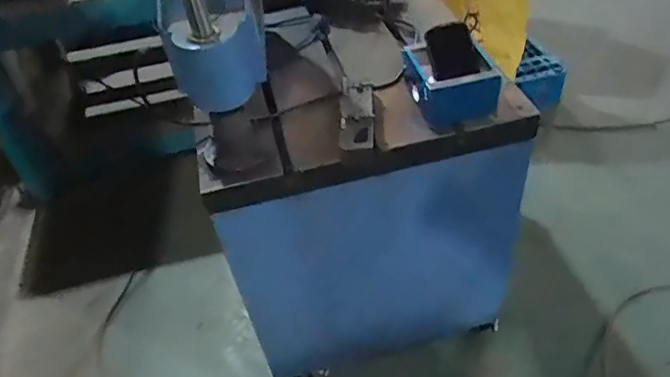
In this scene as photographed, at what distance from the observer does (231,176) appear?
88.3 centimetres

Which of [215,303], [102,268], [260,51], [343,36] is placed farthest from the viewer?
[102,268]

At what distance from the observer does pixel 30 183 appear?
199.2 centimetres

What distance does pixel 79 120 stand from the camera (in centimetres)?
248.9

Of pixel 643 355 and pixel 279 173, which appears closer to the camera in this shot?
pixel 279 173

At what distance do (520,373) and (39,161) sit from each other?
1.875 m

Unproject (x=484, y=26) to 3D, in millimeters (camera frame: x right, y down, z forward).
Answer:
(583, -632, 2100)

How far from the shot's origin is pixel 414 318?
4.652 ft

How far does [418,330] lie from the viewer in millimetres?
1439

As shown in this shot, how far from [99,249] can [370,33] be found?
122.4 centimetres

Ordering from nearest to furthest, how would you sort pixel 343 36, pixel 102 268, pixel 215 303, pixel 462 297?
pixel 343 36 < pixel 462 297 < pixel 215 303 < pixel 102 268

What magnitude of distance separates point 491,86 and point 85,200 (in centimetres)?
150.7

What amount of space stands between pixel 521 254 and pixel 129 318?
115.6 centimetres

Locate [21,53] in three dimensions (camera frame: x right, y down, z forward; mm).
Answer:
(-1282, -554, 2200)

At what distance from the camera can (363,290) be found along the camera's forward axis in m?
1.325

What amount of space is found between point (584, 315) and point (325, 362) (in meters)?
0.711

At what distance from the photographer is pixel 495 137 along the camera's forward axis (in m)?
0.985

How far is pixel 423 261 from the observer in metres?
1.292

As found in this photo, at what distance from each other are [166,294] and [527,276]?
1034mm

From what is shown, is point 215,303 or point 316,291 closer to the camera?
point 316,291

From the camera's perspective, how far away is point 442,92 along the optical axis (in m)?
0.906

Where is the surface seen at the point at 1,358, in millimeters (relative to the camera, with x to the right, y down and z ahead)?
(-971, 495, 1565)

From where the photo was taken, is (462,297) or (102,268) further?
(102,268)
